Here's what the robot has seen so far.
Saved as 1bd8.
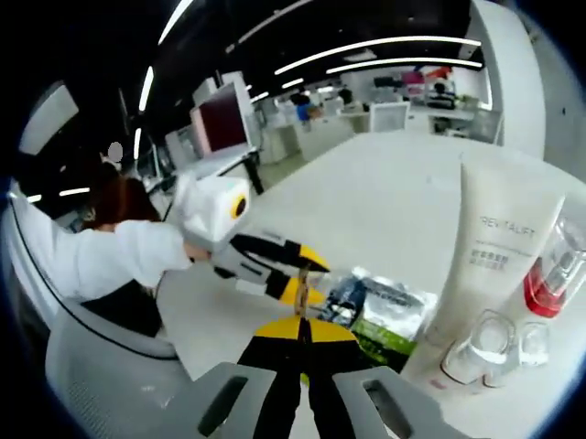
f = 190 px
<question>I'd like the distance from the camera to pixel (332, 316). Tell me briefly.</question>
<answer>I'd say 21.0cm.</answer>
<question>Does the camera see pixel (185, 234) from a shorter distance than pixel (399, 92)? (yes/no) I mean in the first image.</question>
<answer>yes</answer>
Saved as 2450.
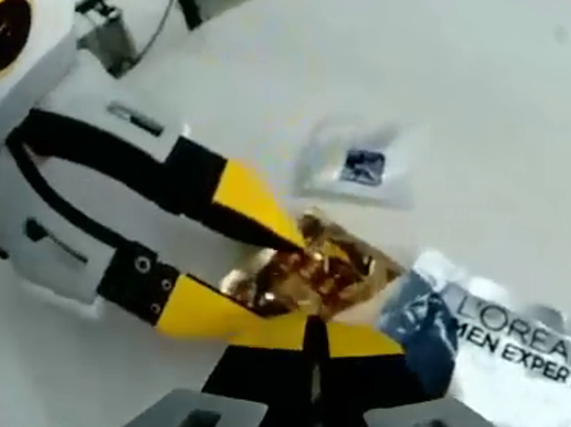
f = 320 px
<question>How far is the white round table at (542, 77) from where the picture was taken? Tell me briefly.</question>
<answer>Looks like 18.3cm.</answer>
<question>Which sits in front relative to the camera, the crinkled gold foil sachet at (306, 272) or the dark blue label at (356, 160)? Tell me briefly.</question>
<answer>It looks like the crinkled gold foil sachet is nearer.</answer>
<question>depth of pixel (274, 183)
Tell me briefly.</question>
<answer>It's roughly 17.9cm from the lens.</answer>
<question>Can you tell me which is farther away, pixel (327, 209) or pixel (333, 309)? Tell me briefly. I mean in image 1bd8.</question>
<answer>Looks like pixel (327, 209).</answer>
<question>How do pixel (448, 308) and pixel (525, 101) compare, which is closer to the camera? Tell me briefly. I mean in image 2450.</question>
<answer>The closer one is pixel (448, 308).</answer>
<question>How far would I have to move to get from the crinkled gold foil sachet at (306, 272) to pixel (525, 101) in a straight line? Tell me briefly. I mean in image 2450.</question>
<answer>~19.1cm</answer>
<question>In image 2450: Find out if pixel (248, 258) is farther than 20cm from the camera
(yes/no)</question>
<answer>no</answer>
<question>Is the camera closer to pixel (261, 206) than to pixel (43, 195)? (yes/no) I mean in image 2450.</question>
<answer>no</answer>
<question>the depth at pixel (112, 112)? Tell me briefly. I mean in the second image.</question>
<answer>Depth: 11.3cm.</answer>
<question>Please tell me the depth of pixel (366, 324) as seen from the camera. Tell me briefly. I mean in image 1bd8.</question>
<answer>Around 18.9cm.</answer>
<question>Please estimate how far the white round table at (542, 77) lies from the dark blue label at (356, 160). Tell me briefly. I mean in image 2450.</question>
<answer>Looks like 18.4cm.</answer>
